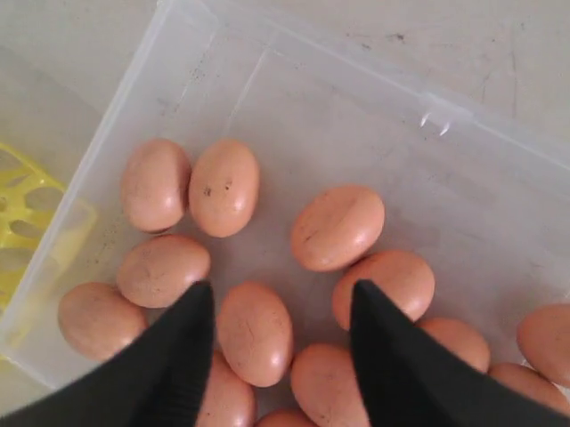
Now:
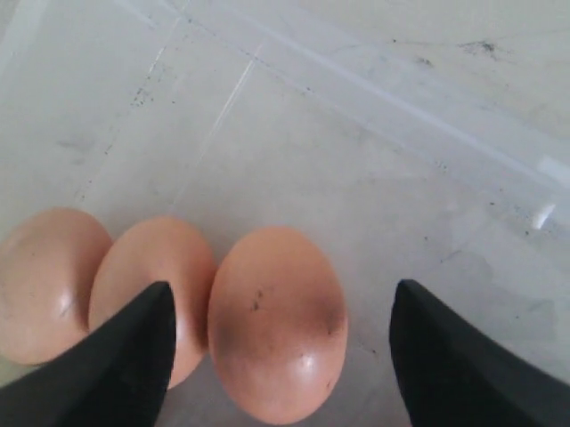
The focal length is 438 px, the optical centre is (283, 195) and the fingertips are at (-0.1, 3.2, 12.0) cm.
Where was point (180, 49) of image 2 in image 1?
[220, 43]
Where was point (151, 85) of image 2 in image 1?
[203, 66]
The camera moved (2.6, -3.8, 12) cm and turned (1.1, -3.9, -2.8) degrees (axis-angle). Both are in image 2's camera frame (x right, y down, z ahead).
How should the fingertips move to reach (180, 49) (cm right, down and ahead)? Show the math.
Same point in image 1: (220, 43)
Lens distortion: small
With the camera's turn undone = (220, 43) rotated by (-1.1, 3.9, 2.8) degrees = (258, 51)
Disparity in x = 258 − 180 = 78 px
Pixels from centre = 258 − 283 = -25 px
Depth = (focal length × move right − pixels from centre × move ahead) ÷ disparity = (438 × 2.6 − (-25) × 12) ÷ 78 = (1138.8 − (-300)) ÷ 78 = 1438.8 ÷ 78 = 18.4 cm
Right of the camera = (x − centre x) × depth ÷ focal length = (180 − 283) × 18.4 ÷ 438 = -4.3 cm
Down from the camera = (y − centre y) × depth ÷ focal length = (49 − 195) × 18.4 ÷ 438 = -6.1 cm
From the fingertips = (right, down, depth) − fingertips = (-4.3, -6.1, 18.4) − (-0.1, 3.2, 12.0) = (-4.2, -9.3, 6.4) cm
Between the fingers? no
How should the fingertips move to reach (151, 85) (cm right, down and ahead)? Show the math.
Same point in image 1: (203, 66)
Lens distortion: small
With the camera's turn undone = (203, 66) rotated by (-1.1, 3.9, 2.8) degrees = (240, 73)
Disparity in x = 240 − 151 = 89 px
Pixels from centre = 240 − 283 = -43 px
Depth = (focal length × move right − pixels from centre × move ahead) ÷ disparity = (438 × 2.6 − (-43) × 12) ÷ 89 = (1138.8 − (-516)) ÷ 89 = 1654.8 ÷ 89 = 18.6 cm
Right of the camera = (x − centre x) × depth ÷ focal length = (151 − 283) × 18.6 ÷ 438 = -5.6 cm
Down from the camera = (y − centre y) × depth ÷ focal length = (85 − 195) × 18.6 ÷ 438 = -4.7 cm
From the fingertips = (right, down, depth) − fingertips = (-5.6, -4.7, 18.6) − (-0.1, 3.2, 12.0) = (-5.5, -7.9, 6.6) cm
Between the fingers? no
